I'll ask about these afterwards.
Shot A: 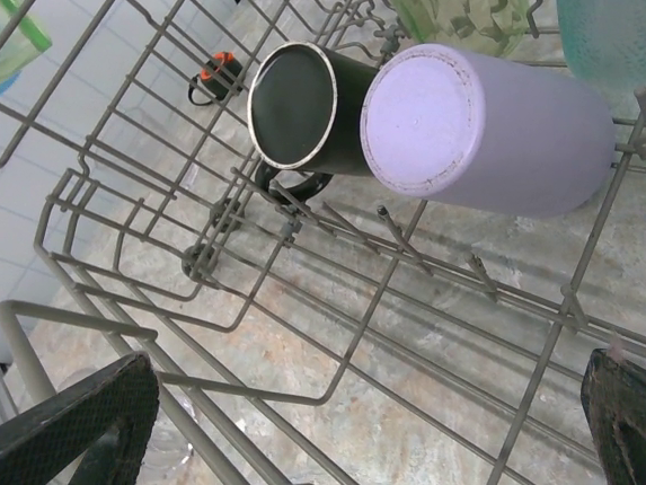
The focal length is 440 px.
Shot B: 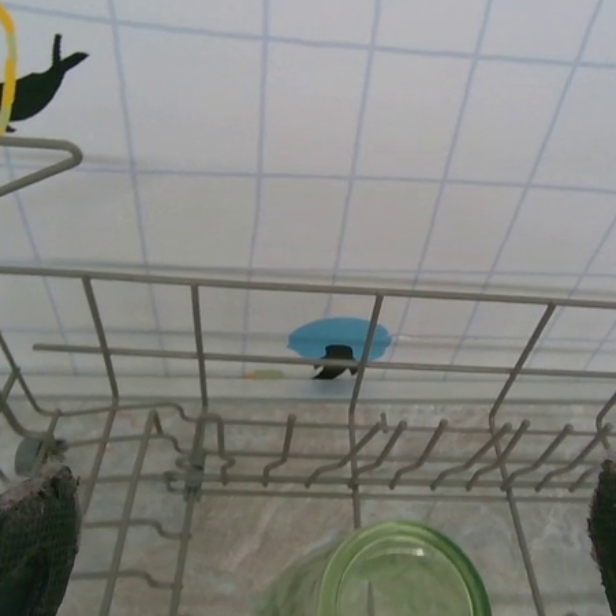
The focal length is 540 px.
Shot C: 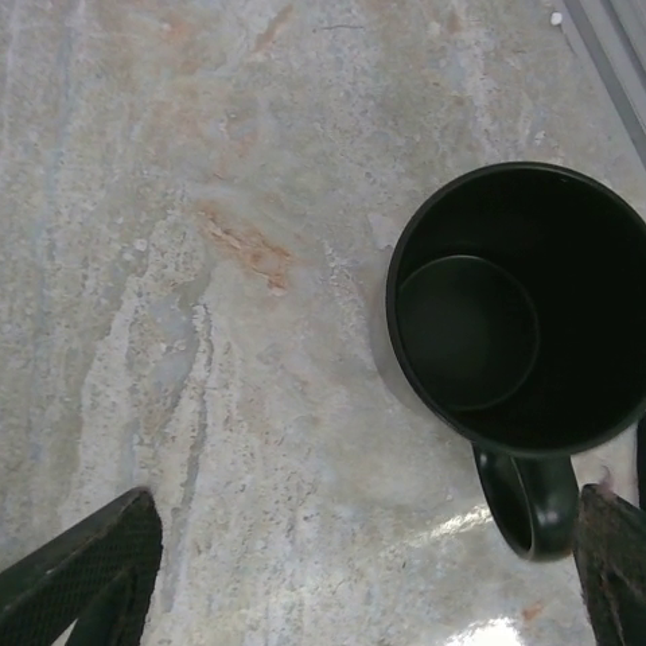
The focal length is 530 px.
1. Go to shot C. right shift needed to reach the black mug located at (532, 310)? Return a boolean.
true
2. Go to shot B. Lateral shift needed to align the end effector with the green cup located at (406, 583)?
right: 2.6 centimetres
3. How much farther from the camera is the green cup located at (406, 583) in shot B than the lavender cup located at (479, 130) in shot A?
3.0 centimetres
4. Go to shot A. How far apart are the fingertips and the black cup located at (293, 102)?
around 21.3 centimetres
